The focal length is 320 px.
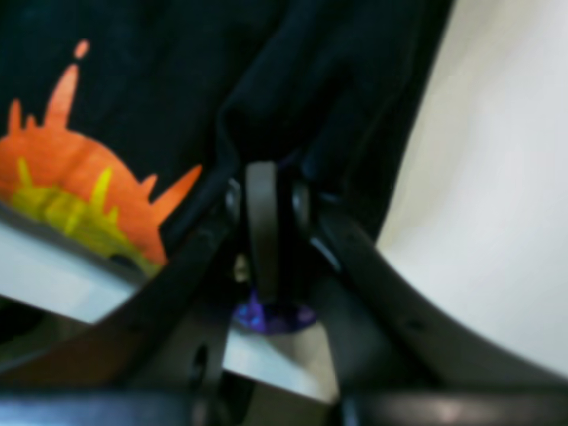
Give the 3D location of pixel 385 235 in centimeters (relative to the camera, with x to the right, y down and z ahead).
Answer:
(3.8, 0.8, 12.4)

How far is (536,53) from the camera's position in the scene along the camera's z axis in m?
0.119

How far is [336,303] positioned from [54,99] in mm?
106

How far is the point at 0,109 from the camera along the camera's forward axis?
0.351 ft

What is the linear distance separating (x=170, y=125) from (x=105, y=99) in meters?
0.021

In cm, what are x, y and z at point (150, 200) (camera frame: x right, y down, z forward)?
(-4.2, -0.4, 10.0)

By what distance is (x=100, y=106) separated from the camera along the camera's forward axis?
10.0 centimetres

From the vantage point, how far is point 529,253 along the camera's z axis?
4.54 inches

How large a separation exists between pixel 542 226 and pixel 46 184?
0.174 meters

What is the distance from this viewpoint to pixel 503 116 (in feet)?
0.393

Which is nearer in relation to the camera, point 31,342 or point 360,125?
point 360,125

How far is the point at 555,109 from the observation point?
0.384ft

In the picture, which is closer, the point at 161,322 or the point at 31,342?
the point at 161,322

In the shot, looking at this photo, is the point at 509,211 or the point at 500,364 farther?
the point at 509,211

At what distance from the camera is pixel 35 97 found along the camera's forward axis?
0.103m

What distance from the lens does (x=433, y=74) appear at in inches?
4.91

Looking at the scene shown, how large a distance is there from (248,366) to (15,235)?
12.5 cm

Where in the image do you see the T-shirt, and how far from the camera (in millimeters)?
(136, 89), 101 millimeters
